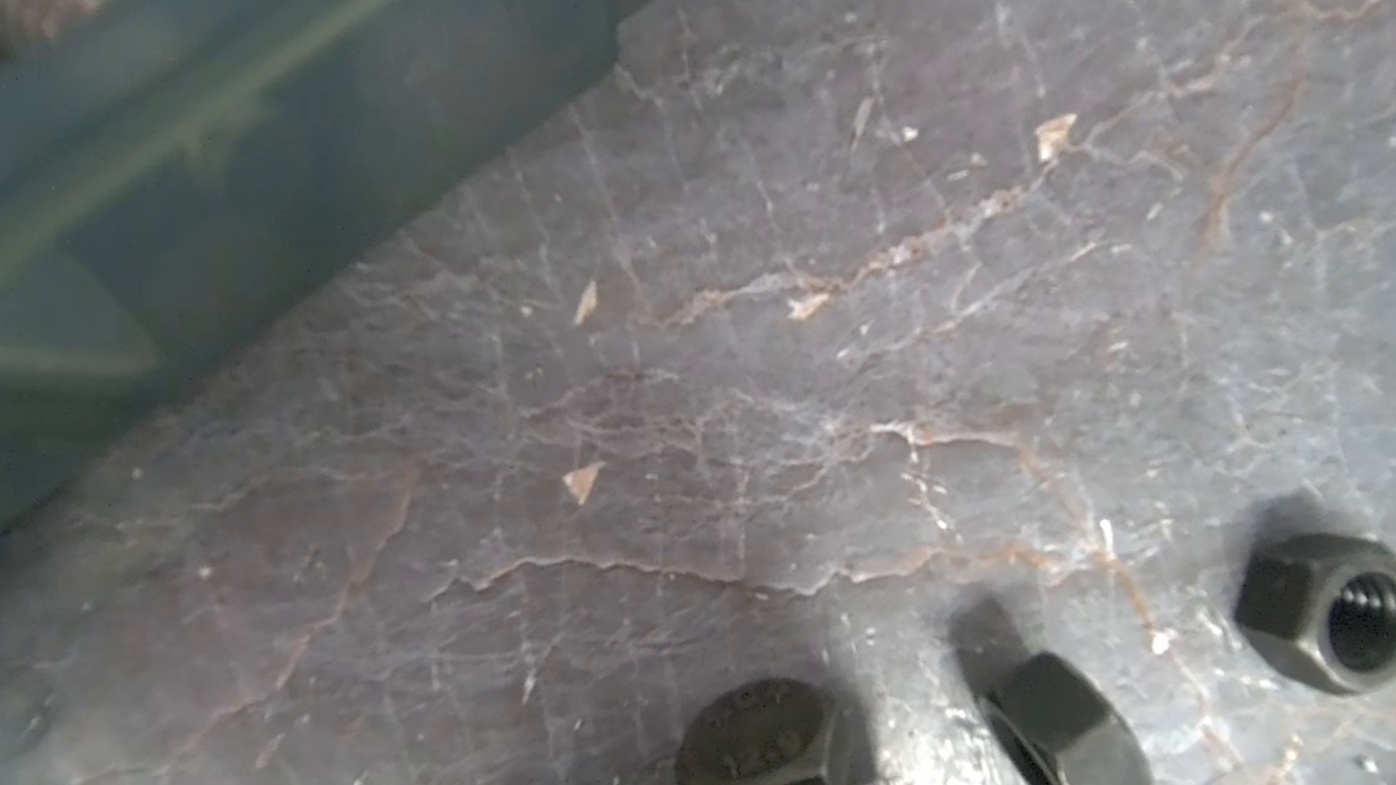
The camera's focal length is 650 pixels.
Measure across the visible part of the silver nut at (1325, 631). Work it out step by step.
Real size: about 2.2 cm
Opposite edges: (1311, 685), (1352, 538)
Apparent size = sqrt((1352 - 1311)^2 + (685 - 538)^2) = 153 px
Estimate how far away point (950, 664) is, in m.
0.105
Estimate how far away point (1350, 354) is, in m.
0.110
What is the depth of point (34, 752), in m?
0.090
